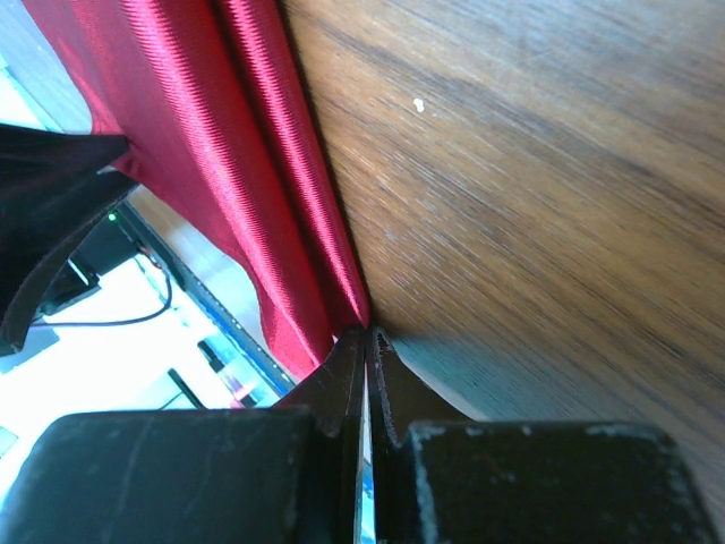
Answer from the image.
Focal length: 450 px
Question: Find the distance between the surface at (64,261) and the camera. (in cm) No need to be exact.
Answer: I'd estimate 25cm.

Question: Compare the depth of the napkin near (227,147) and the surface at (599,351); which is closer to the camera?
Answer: I'd say the surface at (599,351).

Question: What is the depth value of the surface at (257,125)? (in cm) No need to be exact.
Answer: Its depth is about 10cm.

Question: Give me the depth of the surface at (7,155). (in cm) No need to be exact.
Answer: Maybe 22cm.

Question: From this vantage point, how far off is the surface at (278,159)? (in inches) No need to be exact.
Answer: Roughly 4in.

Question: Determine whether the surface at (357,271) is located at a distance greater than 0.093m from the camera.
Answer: yes

